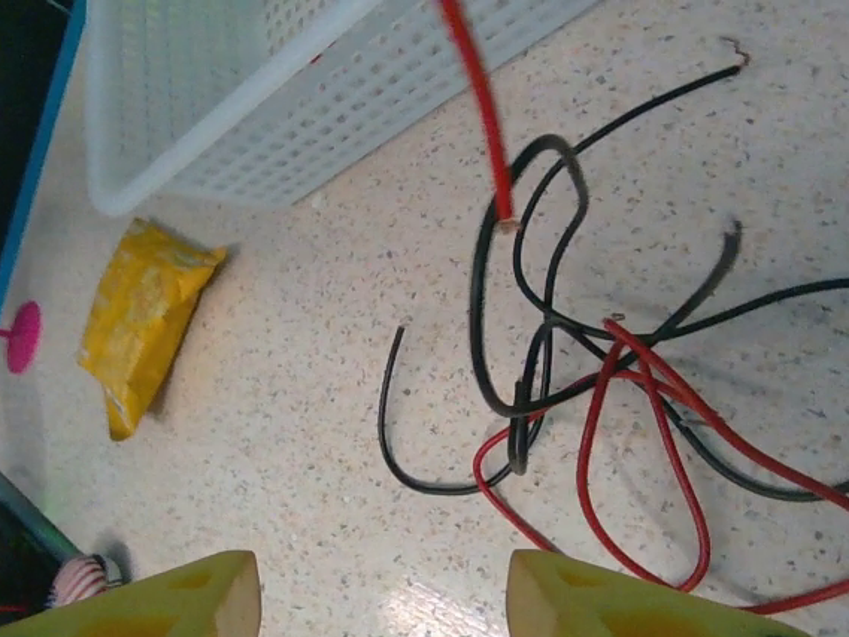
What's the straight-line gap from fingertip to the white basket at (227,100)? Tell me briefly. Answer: Close to 20.8 centimetres.
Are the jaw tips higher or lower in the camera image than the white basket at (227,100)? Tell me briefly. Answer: In the camera image, the jaw tips appear lower than the white basket at (227,100).
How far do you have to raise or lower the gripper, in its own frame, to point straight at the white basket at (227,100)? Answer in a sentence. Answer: Move the gripper 6.4 centimetres up.
